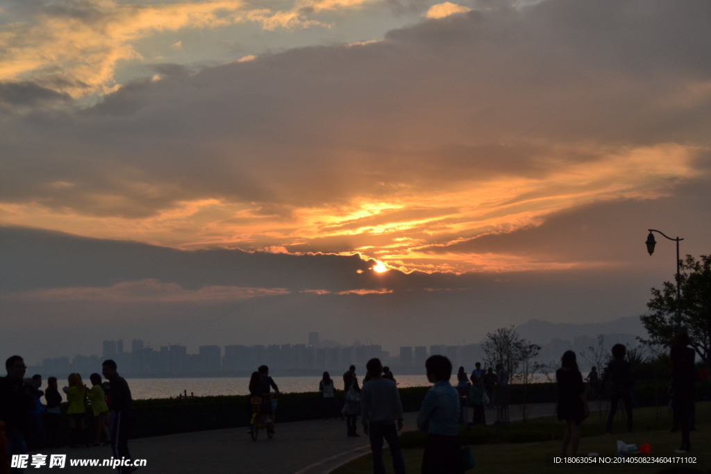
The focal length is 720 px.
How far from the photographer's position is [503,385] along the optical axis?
25500 mm

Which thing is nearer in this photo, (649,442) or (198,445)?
(649,442)

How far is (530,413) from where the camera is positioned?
31438 millimetres

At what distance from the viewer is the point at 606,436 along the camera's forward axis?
15.7 m

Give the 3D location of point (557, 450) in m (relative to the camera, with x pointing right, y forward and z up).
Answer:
(4.01, 14.27, -4.25)

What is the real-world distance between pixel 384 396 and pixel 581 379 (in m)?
3.66

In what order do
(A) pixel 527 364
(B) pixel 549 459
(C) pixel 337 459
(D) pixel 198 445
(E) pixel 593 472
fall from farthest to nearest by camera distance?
1. (A) pixel 527 364
2. (D) pixel 198 445
3. (C) pixel 337 459
4. (B) pixel 549 459
5. (E) pixel 593 472

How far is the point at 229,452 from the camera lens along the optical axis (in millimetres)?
17672

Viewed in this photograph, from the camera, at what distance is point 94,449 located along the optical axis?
19141 millimetres

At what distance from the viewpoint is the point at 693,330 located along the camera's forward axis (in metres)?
58.1

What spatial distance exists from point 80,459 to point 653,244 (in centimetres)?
2410

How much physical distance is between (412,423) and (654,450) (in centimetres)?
1395

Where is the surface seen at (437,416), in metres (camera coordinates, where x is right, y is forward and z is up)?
(0.93, 8.15, -2.03)

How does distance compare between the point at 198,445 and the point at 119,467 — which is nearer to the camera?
the point at 119,467

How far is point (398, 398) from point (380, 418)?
1.38 ft

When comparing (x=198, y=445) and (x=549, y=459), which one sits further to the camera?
(x=198, y=445)

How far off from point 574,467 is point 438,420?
4.62m

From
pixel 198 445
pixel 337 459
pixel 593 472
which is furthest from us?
pixel 198 445

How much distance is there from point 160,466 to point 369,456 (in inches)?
180

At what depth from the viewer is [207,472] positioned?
45.5 ft

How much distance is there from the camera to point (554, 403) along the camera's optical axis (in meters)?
37.4

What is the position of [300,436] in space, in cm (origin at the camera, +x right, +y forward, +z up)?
(-168, 2208, -615)

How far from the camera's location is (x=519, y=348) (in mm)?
29422
